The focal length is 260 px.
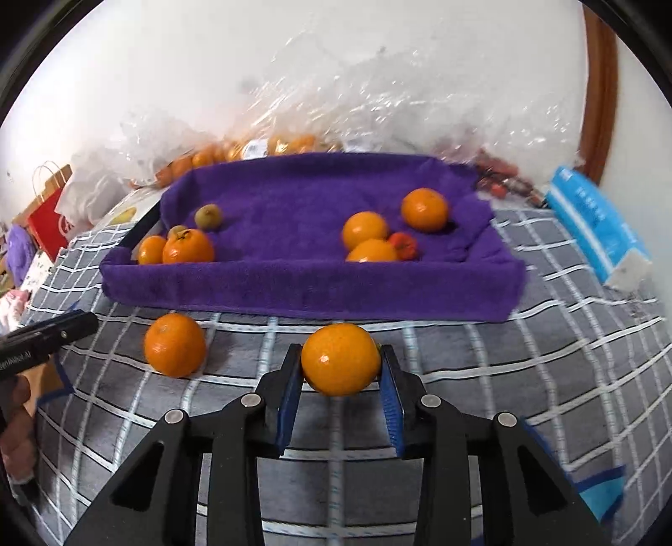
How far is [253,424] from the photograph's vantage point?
69 mm

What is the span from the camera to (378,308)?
152 mm

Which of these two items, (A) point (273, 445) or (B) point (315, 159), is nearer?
(A) point (273, 445)

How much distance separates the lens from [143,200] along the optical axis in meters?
0.327

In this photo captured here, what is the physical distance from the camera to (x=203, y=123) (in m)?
0.399

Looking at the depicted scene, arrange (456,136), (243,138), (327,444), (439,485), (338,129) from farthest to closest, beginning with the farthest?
(243,138) → (338,129) → (456,136) → (327,444) → (439,485)

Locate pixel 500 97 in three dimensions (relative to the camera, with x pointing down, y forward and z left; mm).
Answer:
(-339, 306, -287)

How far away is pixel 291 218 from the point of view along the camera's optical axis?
0.237 meters

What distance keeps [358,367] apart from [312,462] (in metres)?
0.054

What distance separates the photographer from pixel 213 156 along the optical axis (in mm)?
387

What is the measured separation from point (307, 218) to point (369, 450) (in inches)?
7.73

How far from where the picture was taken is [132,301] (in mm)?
165

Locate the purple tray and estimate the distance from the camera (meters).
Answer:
[311, 290], 0.148 meters

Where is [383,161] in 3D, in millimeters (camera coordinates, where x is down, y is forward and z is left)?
(-148, 279, -51)

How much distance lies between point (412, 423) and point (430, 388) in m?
0.058

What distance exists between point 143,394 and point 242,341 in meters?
0.078

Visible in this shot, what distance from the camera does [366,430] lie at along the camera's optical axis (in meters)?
0.110

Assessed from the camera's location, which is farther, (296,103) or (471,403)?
(296,103)
